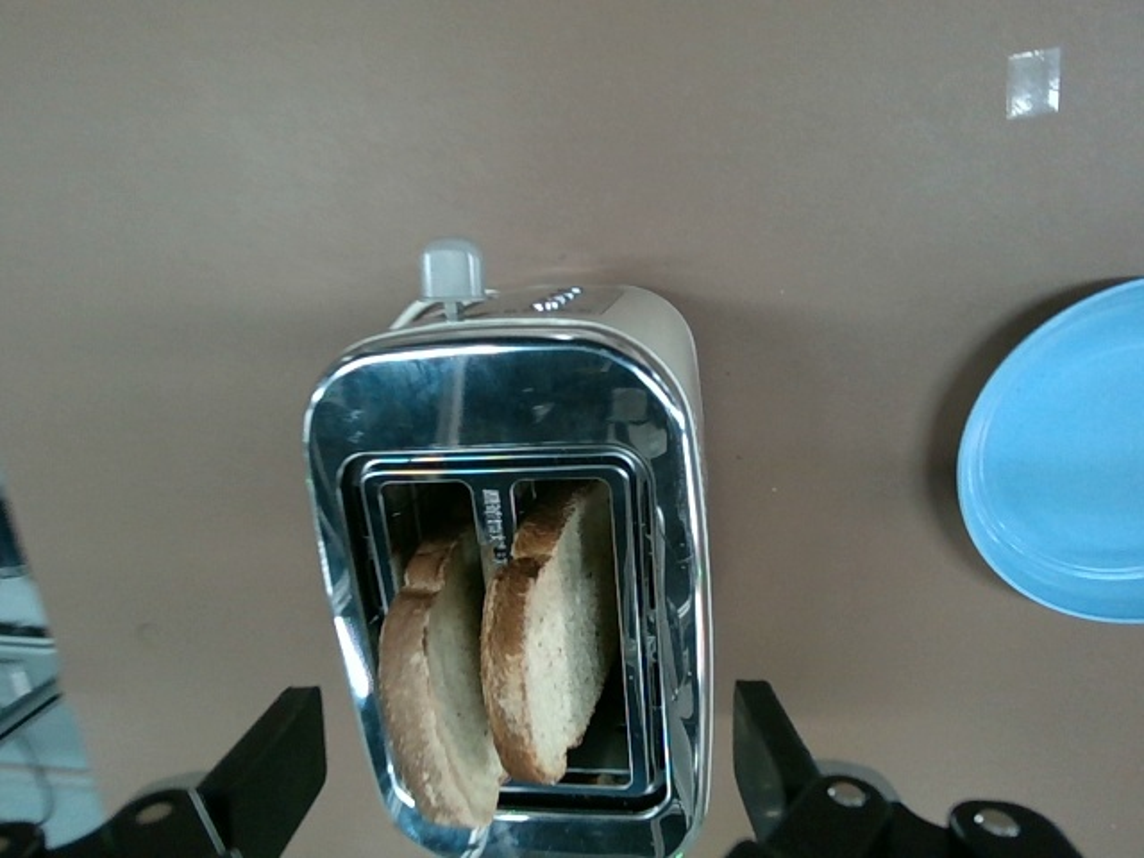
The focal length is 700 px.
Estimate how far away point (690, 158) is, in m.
0.380
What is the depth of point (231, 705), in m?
0.545
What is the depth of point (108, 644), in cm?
54.7
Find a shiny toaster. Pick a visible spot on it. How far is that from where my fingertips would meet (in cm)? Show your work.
Where the fingertips would meet: pixel (534, 698), depth: about 16.4 cm
Shiny toaster: pixel (501, 397), depth: about 24.3 cm
Forward = object depth - fingertip depth = 24.3 - 16.4 = 7.9 cm
Right of the fingertips: about -1.6 cm
Down from the fingertips: about -7.6 cm
Straight-line distance = sqrt(forward^2 + right^2 + down^2) = sqrt(7.9^2 + (-1.6)^2 + (-7.6)^2) = 11.1 cm
